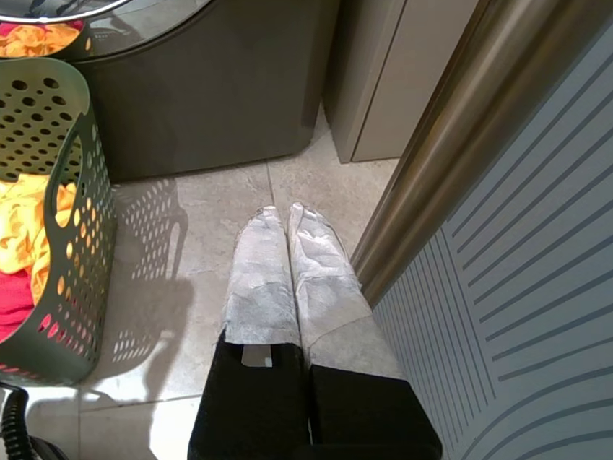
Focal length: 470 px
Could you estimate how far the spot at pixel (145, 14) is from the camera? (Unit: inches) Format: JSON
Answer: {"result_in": 19.9}
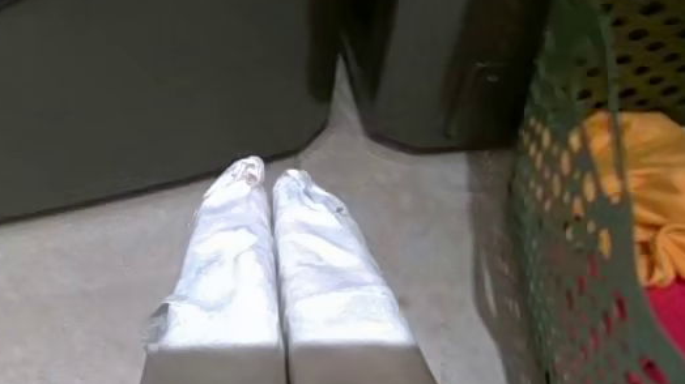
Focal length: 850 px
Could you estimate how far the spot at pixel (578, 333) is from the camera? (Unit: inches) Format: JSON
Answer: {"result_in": 23.3}
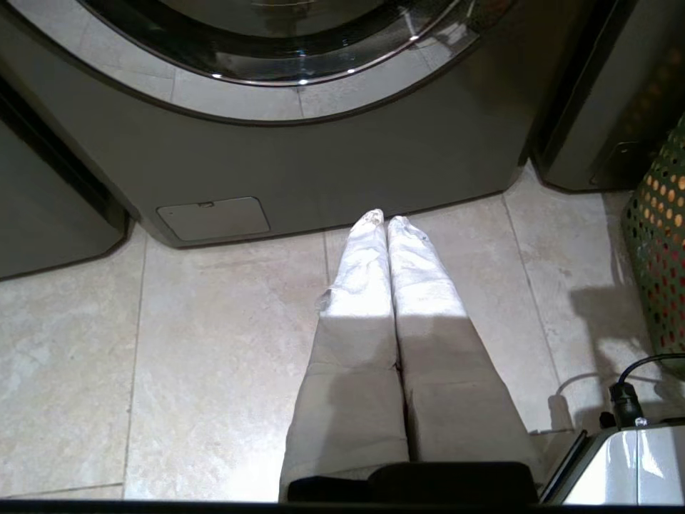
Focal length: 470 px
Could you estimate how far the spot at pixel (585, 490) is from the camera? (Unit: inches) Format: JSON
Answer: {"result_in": 17.6}
